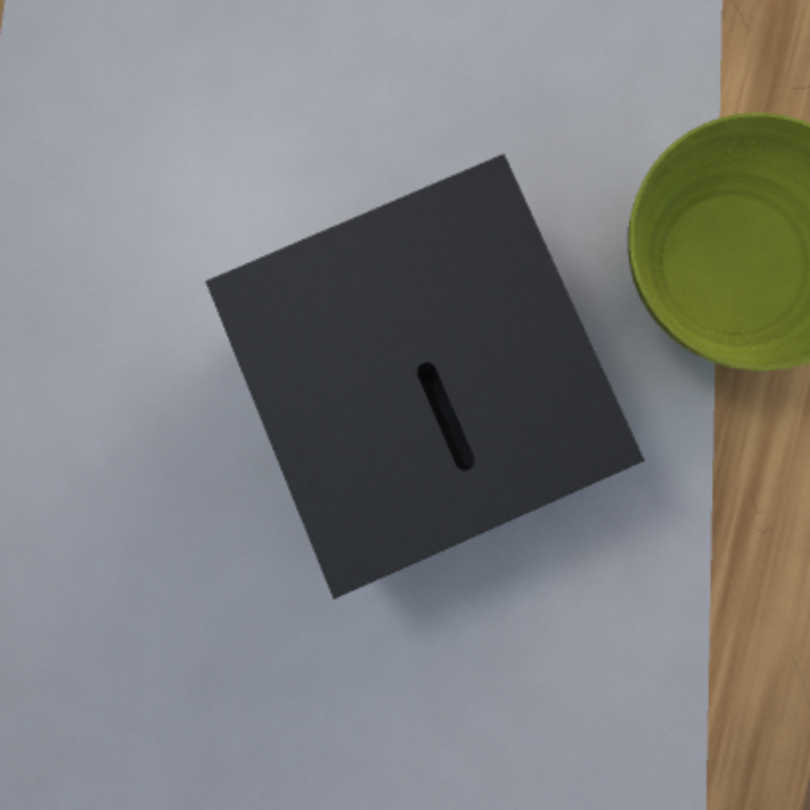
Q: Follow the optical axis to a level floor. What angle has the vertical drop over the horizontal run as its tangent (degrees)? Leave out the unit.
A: 83
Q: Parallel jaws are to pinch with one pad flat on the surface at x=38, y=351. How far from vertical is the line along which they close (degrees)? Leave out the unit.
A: 0
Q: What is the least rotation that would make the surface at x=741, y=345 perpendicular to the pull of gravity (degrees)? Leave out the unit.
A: 50
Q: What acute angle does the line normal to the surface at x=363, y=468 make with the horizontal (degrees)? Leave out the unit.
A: 90
